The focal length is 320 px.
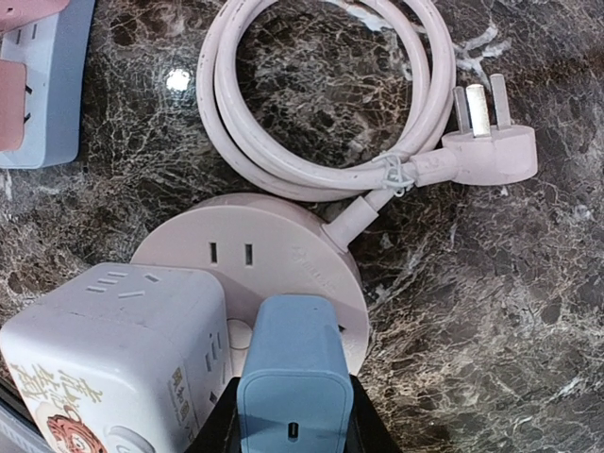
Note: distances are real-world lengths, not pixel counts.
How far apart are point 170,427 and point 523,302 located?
16.4cm

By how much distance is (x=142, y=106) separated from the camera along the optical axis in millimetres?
128

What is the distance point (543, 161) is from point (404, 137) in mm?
76

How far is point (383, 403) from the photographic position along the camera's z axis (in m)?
0.154

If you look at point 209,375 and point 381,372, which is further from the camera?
point 381,372

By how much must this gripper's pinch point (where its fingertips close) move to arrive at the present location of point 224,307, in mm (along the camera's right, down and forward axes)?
(-24, -25, 13)

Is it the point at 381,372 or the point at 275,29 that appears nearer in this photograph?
the point at 275,29

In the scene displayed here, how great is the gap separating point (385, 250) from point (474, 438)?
0.502ft

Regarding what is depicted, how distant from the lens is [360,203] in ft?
0.373

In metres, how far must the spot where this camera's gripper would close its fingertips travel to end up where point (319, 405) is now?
0.029

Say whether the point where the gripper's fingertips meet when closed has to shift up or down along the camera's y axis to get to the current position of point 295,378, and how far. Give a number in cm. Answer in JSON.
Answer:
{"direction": "up", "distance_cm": 1.8}

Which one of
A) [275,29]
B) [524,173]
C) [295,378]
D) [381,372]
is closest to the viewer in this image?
[295,378]

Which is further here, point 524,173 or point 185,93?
point 185,93

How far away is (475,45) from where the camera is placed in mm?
110

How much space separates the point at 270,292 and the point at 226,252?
0.020 m

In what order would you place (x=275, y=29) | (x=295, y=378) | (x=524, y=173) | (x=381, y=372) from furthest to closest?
(x=381, y=372) → (x=275, y=29) → (x=524, y=173) → (x=295, y=378)

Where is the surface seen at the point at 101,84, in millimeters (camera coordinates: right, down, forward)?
(-92, -69, 127)

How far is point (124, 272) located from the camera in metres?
0.104

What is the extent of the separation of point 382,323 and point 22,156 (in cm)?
18.6

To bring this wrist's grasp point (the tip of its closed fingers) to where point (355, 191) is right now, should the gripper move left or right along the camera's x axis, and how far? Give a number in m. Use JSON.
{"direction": "right", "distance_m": 0.022}

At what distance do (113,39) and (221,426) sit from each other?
0.164m

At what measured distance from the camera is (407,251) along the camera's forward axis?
134 millimetres

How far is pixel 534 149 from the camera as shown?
0.089 m

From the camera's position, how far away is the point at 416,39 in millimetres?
107

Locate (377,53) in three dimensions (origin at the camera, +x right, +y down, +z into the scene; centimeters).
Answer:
(3.4, -7.1, 11.5)

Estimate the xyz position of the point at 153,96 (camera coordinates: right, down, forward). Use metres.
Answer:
(-0.062, -0.058, 0.127)

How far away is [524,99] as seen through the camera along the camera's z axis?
0.113 metres
